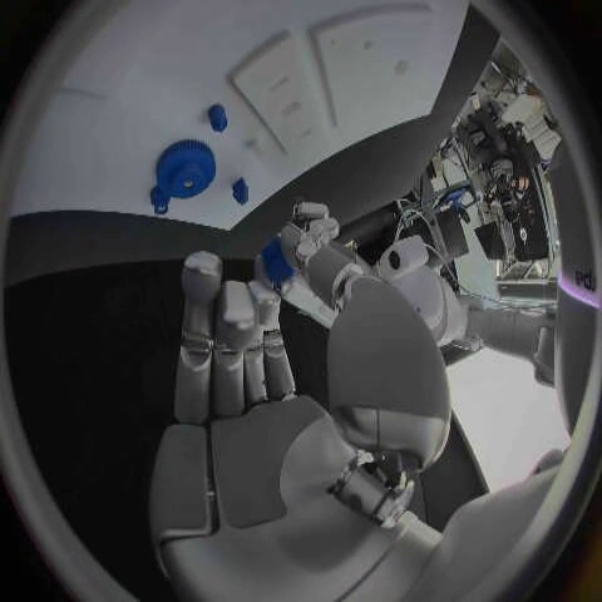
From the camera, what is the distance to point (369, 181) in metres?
0.339

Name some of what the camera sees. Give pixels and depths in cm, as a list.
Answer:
- blue gear (184, 171): 11.7 cm

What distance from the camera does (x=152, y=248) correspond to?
229 millimetres

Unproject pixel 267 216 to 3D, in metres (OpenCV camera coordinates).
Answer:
(-0.060, -0.142, 0.340)

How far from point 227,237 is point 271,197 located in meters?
0.133

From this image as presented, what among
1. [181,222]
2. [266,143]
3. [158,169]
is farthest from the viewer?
[181,222]

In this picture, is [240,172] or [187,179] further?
[240,172]

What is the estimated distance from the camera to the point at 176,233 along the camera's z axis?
236 millimetres

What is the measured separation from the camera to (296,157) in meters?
0.195

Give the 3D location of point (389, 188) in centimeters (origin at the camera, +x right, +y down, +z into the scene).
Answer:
(27.4, -26.1, 41.2)

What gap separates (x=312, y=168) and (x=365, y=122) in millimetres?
100

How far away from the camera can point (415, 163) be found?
11.56 inches

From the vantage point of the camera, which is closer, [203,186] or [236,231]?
[203,186]

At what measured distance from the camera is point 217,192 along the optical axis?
194mm

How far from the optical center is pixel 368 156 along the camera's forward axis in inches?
9.50

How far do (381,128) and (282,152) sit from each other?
14.9 cm

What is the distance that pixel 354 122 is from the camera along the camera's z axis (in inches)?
6.25

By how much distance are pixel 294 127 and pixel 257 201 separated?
5.26 inches
